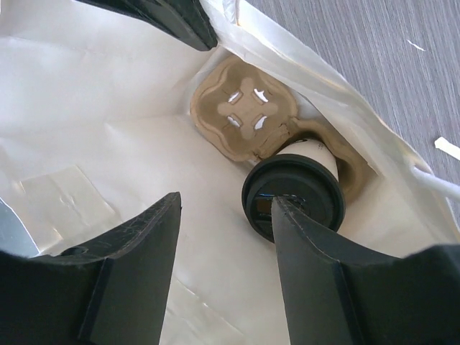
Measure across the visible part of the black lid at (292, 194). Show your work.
True size ≈ 8.2 cm
Opposite edges: (242, 203), (338, 187)
Size in pixels = √((338 - 242)² + (203 - 187)²) = 97 px
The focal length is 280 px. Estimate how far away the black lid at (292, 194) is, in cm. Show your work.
Depth = focal length · true size / size in pixels = 280 · 8.2 / 97 = 23.7 cm
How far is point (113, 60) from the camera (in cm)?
22.7
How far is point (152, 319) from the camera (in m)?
0.10
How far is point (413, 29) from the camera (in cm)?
33.7
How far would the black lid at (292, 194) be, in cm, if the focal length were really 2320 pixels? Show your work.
Depth = focal length · true size / size in pixels = 2320 · 8.2 / 97 = 196.1 cm
